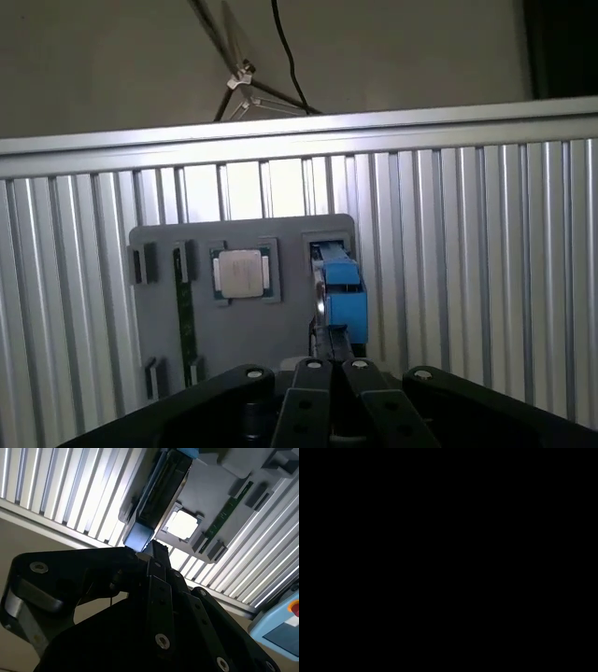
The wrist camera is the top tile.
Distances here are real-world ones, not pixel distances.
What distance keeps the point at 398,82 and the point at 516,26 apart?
0.402 m

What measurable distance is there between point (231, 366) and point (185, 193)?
0.541 feet

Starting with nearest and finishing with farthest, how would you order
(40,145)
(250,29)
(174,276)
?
1. (174,276)
2. (40,145)
3. (250,29)

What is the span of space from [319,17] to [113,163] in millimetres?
1000

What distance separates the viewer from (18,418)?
0.351 metres

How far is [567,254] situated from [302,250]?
0.830 feet

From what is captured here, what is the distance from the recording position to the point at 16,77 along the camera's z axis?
114.9 cm

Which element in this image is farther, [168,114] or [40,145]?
[168,114]

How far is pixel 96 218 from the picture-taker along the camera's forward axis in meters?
0.342

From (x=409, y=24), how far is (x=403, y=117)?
972 millimetres

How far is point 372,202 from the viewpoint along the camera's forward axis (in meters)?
0.341

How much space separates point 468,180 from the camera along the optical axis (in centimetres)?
34.1

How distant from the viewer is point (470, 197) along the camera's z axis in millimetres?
341

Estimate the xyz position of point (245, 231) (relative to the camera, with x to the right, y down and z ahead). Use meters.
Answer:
(-0.048, 0.002, 0.332)

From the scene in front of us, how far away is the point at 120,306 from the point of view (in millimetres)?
345

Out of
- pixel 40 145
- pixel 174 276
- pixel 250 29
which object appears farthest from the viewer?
pixel 250 29

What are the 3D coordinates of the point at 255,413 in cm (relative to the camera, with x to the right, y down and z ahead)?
(-1.2, 5.0, 9.9)

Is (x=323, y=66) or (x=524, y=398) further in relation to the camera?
(x=323, y=66)

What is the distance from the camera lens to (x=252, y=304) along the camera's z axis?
0.336 metres

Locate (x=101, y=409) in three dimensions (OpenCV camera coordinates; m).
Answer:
(-0.188, 0.172, 0.350)

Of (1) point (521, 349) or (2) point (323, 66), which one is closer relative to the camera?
(1) point (521, 349)

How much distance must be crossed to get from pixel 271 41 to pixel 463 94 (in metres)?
0.604

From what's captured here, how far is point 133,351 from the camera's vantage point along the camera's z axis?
13.68 inches
